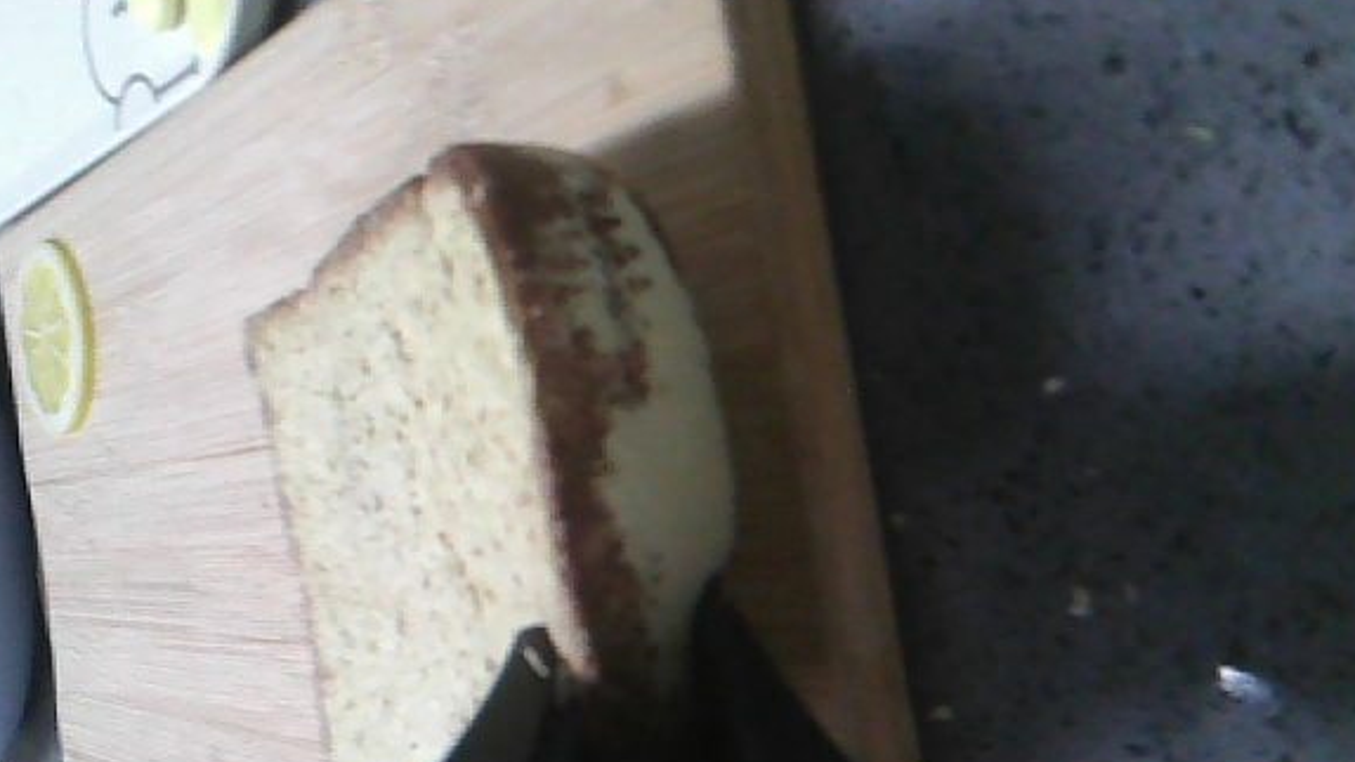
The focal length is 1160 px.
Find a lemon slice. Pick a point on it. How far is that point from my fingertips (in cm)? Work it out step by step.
Where the fingertips would meet: at (643, 711), depth ≈ 11.7 cm
Lemon slice: at (57, 336), depth ≈ 34.8 cm
Ahead = object depth - fingertip depth = 34.8 - 11.7 = 23.1 cm
Right of the fingertips ≈ -16.8 cm
Down from the fingertips ≈ -4.9 cm
Straight-line distance = sqrt(ahead^2 + right^2 + down^2) = sqrt(23.1^2 + (-16.8)^2 + (-4.9)^2) = 29.0 cm
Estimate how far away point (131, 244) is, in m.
0.315
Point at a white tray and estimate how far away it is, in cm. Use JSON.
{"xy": [15, 71], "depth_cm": 40.5}
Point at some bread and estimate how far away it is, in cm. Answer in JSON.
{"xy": [492, 409], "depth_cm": 11.1}
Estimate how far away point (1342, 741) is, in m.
0.129
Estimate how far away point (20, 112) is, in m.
0.406
